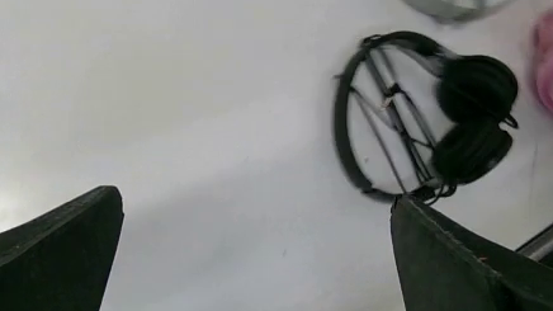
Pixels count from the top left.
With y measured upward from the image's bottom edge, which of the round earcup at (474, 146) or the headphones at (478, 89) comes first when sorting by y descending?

the headphones

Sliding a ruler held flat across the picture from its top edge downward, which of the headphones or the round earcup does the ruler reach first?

the headphones

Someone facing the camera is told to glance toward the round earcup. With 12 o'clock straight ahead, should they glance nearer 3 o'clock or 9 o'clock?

9 o'clock

